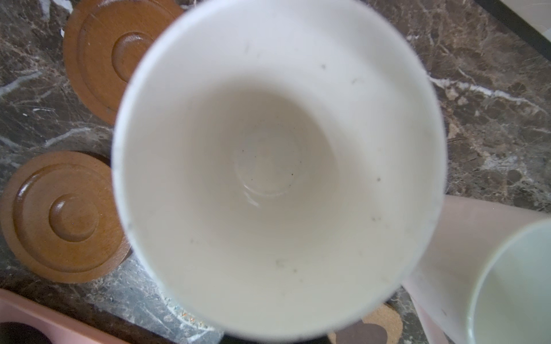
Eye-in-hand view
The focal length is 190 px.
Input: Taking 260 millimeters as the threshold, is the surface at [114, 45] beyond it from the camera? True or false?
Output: false
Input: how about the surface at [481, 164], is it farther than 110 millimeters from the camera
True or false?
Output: true
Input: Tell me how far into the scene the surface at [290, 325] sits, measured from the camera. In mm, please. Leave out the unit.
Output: 51
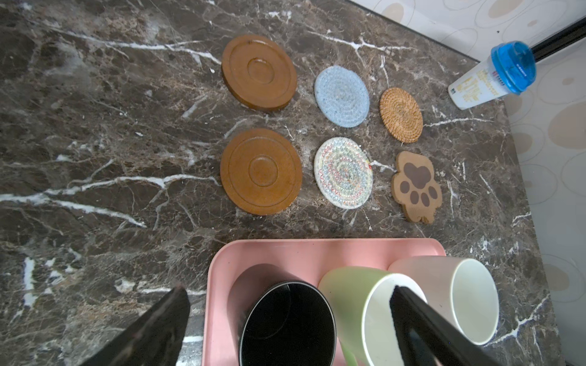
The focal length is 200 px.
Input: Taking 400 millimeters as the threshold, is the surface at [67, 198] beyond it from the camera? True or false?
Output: false
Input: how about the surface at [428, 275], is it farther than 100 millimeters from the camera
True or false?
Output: true
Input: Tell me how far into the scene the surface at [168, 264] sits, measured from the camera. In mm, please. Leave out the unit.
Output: 220
